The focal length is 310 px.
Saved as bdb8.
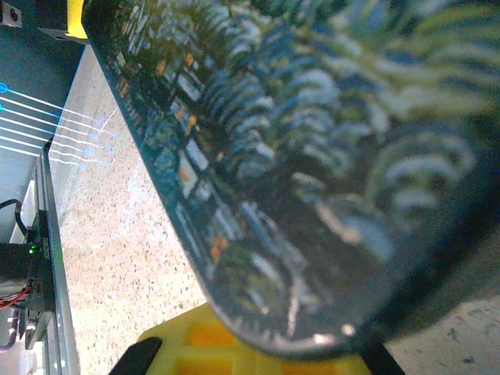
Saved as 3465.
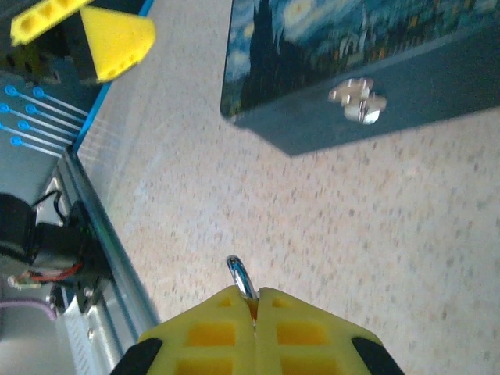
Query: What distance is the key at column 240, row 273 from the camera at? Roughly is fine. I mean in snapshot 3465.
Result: 88 mm
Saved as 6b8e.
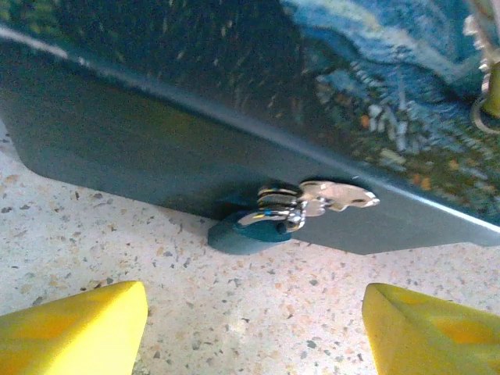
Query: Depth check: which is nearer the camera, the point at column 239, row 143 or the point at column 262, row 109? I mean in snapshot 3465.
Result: the point at column 262, row 109
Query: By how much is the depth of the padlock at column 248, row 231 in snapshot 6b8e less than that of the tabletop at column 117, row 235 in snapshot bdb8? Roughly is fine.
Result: 139 mm
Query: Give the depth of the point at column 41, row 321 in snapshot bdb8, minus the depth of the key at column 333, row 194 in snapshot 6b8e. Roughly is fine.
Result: 251 mm
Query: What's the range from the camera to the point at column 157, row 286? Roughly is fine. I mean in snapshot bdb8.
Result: 183 mm
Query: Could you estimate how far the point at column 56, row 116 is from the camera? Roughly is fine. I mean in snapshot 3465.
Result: 631 mm
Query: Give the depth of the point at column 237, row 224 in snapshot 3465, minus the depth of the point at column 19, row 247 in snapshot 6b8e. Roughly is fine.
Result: 174 mm
